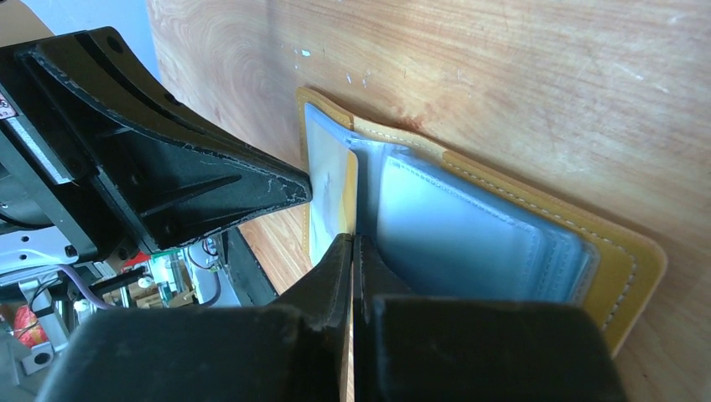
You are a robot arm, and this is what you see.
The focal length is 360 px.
> Where along the depth axis is the spot at pixel 672,305, counting from the camera (cm)?
about 7.2 centimetres
> What's the depth to the spot at pixel 336,167 (cm)?
about 15.0 centimetres
> Which is farther out, the spot at pixel 568,190 or the spot at pixel 53,74?
the spot at pixel 53,74
> I'm trying to tell which is farther from the camera, the spot at pixel 480,179 or the spot at pixel 77,127.
the spot at pixel 77,127
> What depth would a depth sensor at the camera report for the spot at pixel 688,272 (cm)?
about 6.8 centimetres
> I need the actual distance from the spot at pixel 336,167 to the spot at pixel 53,74, not the on-screen one. In cm, please.
about 11.0 centimetres
